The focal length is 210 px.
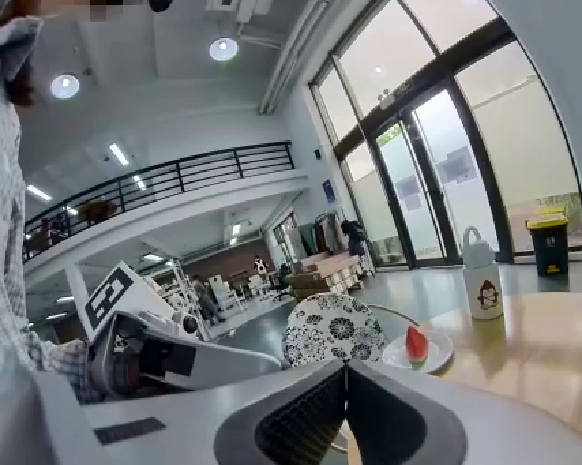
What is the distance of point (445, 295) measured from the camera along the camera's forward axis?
5.980 ft

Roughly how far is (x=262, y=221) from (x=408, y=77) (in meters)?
4.988

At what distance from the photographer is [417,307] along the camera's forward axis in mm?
1873

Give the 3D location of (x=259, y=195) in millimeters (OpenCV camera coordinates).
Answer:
(-694, -806, 4674)

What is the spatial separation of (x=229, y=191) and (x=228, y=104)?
2.179m

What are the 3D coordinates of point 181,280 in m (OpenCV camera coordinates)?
(-2.251, 0.903, 4.109)

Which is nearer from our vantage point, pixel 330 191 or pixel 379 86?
pixel 379 86

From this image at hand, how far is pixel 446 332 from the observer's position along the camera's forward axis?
340 mm

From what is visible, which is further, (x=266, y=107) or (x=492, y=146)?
(x=266, y=107)

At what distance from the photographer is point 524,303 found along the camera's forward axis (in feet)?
0.857

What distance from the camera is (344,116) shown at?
3.714 meters

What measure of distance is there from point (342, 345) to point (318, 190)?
13.570ft

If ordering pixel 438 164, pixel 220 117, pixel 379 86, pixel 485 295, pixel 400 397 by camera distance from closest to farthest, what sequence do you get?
pixel 400 397 < pixel 485 295 < pixel 438 164 < pixel 379 86 < pixel 220 117

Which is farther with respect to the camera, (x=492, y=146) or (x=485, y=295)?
(x=492, y=146)

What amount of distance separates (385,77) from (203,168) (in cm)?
380.1

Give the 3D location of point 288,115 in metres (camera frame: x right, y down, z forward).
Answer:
(-0.163, -2.840, 4.872)

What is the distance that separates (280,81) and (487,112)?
4.073m

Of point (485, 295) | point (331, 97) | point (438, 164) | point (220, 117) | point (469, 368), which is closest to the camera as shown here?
point (469, 368)

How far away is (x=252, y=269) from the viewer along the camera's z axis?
6.179 meters

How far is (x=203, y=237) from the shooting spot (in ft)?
18.768

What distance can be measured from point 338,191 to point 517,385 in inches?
158.02

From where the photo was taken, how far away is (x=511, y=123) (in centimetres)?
127.3

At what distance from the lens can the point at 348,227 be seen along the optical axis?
11.492 ft
